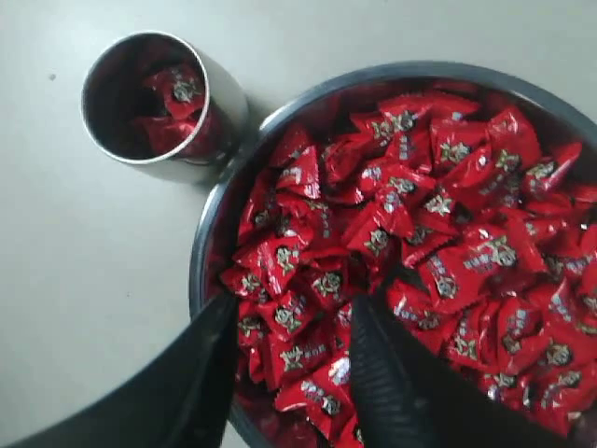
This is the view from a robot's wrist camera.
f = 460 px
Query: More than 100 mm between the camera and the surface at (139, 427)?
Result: no
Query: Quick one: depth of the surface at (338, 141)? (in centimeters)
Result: 26
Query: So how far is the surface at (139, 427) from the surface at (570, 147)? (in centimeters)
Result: 23
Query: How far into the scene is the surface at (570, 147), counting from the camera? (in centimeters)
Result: 22
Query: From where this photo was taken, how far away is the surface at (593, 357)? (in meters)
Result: 0.23
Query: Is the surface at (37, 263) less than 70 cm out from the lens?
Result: yes
